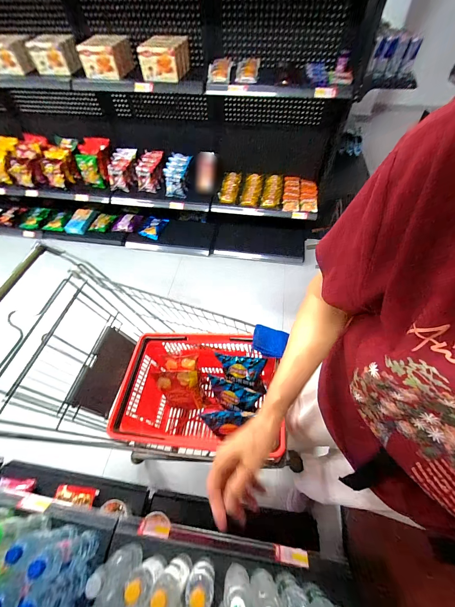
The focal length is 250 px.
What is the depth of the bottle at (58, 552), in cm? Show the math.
Opposite edges: (25, 571), (99, 539)
Real span: about 21.2 cm
Apparent span = sqrt((99 - 25)^2 + (571 - 539)^2) = 81 px
Distance from the camera = focal length * real span / apparent span = 250 * 21.2 / 81 = 65.4 cm
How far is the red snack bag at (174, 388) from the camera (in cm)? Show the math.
Opposite edges: (155, 382), (200, 382)
Real span: about 16.0 cm
Apparent span = 200 - 155 = 45 px
Distance from the camera = focal length * real span / apparent span = 250 * 16.0 / 45 = 88.9 cm
